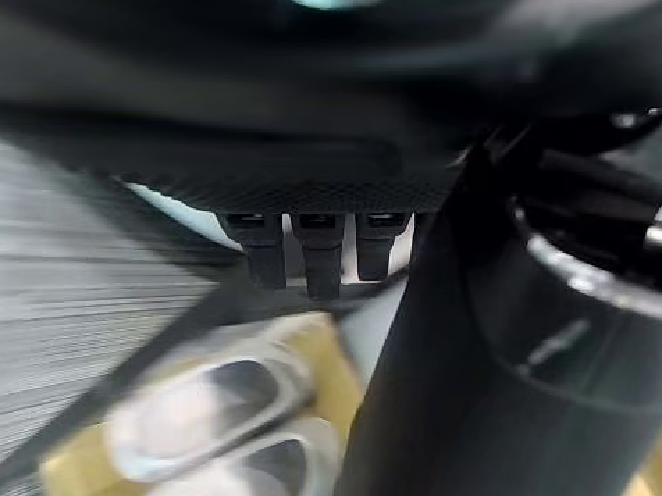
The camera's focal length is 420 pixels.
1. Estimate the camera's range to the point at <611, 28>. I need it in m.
0.044 m.
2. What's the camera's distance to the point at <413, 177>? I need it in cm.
7.0 cm.
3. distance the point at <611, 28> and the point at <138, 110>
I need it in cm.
5.8 cm.
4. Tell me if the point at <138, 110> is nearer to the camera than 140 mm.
Yes.
